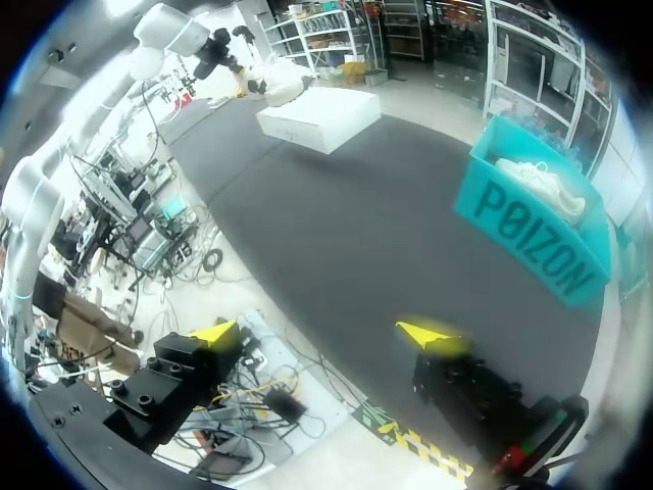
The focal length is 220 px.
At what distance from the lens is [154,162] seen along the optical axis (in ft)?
10.370

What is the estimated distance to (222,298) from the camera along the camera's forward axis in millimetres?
1338

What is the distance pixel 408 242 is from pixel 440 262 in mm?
77

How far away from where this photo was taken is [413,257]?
38.5 centimetres

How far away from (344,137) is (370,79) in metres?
3.006

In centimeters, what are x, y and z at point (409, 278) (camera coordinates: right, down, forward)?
(16.5, 5.6, 36.8)

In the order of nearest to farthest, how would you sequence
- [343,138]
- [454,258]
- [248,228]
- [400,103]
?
[454,258]
[248,228]
[343,138]
[400,103]

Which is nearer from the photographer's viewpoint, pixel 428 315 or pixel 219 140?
pixel 428 315

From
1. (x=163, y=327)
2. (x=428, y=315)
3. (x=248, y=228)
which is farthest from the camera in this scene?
(x=163, y=327)

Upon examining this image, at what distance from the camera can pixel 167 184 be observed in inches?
100.74

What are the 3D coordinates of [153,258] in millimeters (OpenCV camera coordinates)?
(-1549, 104, 1576)

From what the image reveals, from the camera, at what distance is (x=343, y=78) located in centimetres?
243.7

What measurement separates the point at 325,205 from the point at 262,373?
881 mm

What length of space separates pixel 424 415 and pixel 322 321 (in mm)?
255

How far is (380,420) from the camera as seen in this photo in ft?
2.536

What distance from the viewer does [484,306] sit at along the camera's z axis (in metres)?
0.298

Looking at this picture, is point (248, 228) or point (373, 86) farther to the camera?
point (373, 86)

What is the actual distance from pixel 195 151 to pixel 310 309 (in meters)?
1.078

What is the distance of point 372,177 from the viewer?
51.5cm

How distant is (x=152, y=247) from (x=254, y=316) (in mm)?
1295

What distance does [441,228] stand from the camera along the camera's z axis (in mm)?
399

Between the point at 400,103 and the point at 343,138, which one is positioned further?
the point at 400,103

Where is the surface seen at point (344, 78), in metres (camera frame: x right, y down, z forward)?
(0.367, -2.504, 2.447)
